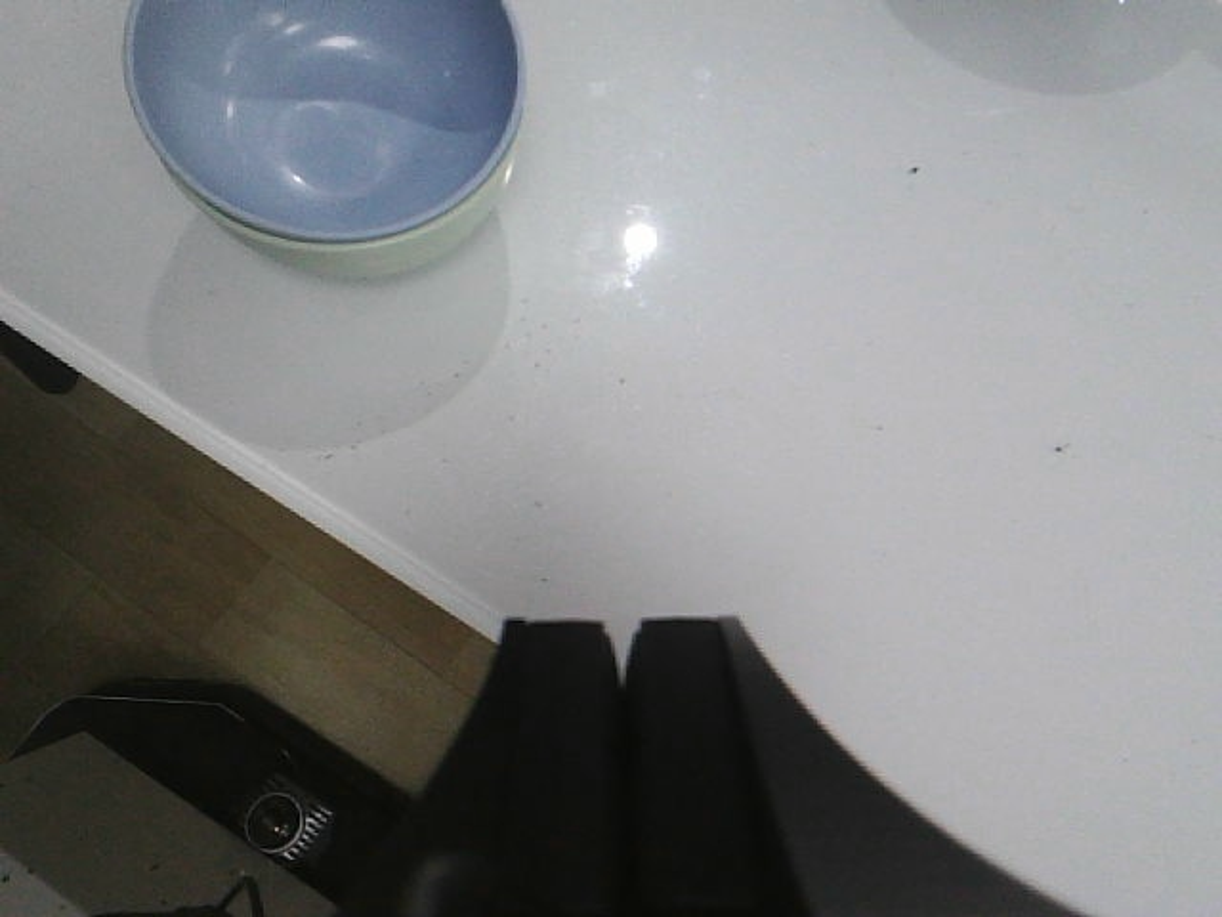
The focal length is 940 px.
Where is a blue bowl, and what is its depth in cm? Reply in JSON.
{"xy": [319, 119], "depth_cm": 38.6}
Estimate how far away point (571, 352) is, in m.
0.378
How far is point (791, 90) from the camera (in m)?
0.433
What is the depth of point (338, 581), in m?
1.094
